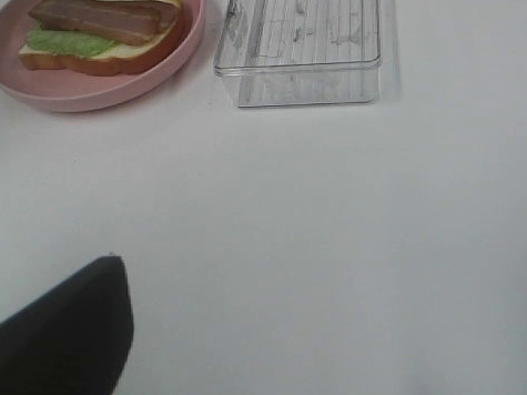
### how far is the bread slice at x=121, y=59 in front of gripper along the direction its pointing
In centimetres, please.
38.1

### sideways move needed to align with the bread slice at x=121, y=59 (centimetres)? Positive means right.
-17.3

